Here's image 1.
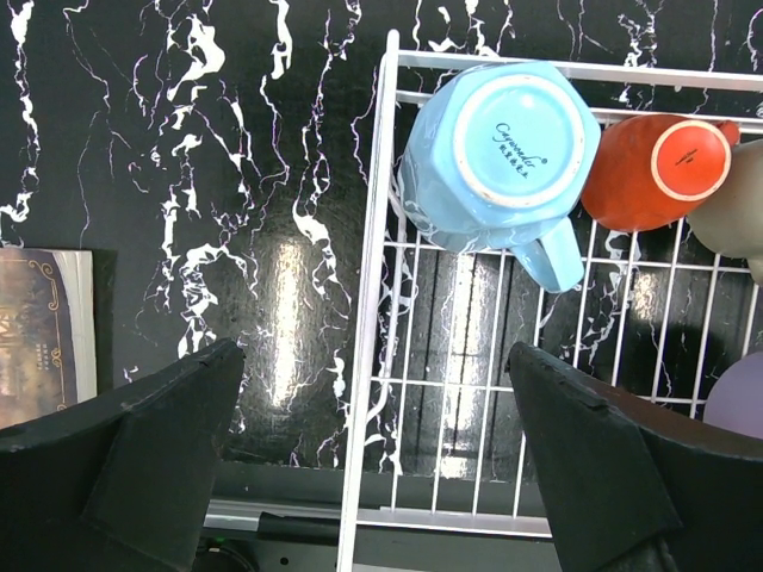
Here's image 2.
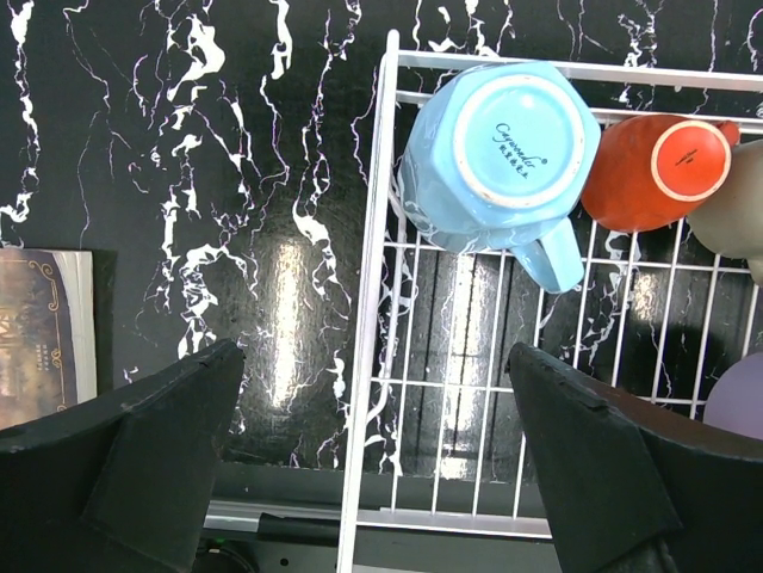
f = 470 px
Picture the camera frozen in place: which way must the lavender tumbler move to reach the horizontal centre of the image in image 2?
Left.
